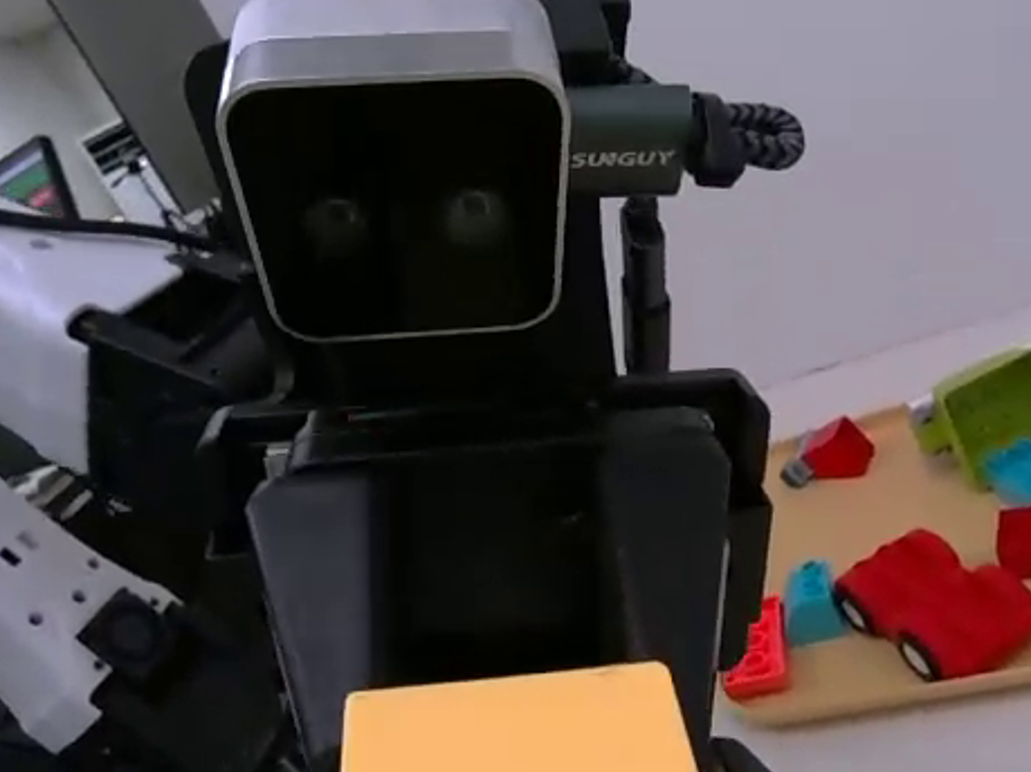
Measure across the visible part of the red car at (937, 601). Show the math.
Real size ≈ 8.9 cm
Endpoints: (873, 552), (1010, 658)
Apparent size = √((1010 − 873)² + (658 − 552)²) = 173 px
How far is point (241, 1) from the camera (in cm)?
70.0
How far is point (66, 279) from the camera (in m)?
0.25
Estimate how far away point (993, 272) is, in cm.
67.9
